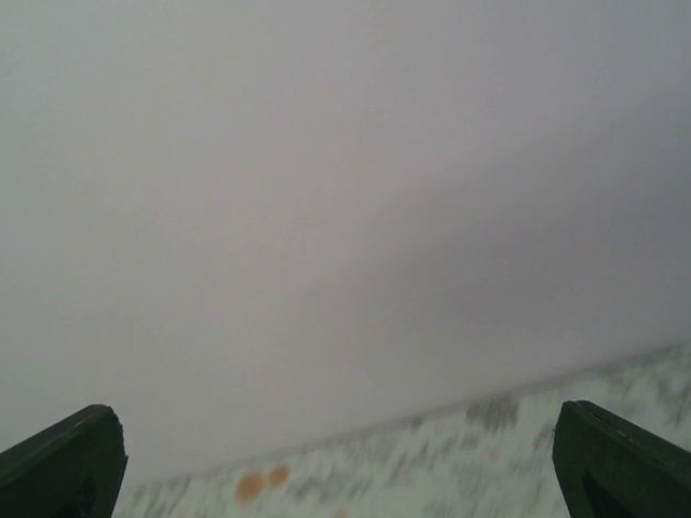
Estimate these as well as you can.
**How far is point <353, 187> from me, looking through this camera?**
About 37.0 cm from the camera.

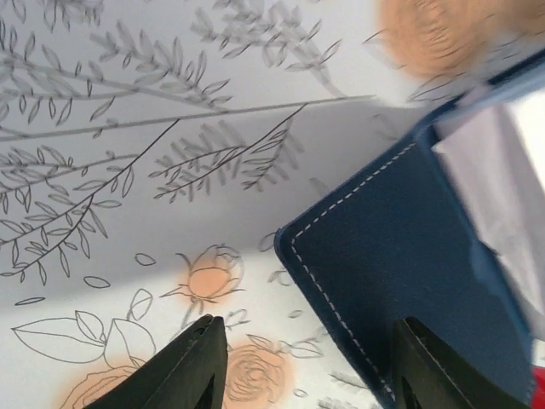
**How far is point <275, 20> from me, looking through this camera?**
About 11.6 cm from the camera.

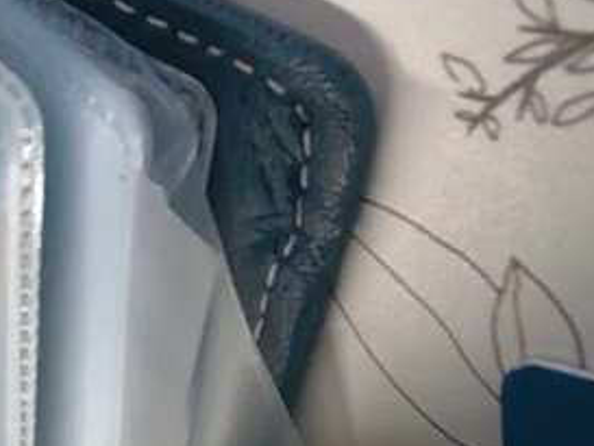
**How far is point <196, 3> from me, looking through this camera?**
About 6.7 cm from the camera.

